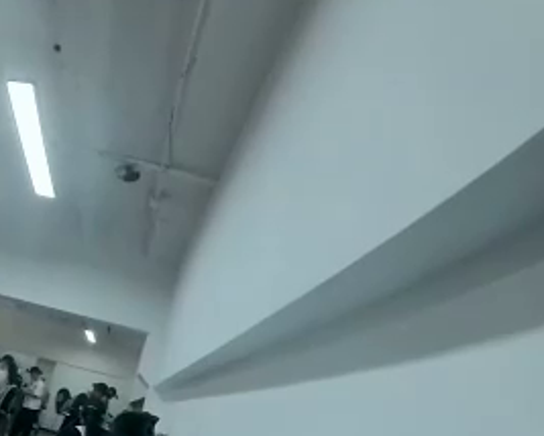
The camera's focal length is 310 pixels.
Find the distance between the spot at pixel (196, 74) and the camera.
Approximately 6.8 feet.
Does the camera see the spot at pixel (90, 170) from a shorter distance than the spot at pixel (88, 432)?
No.
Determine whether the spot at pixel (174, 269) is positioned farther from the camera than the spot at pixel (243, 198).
Yes.
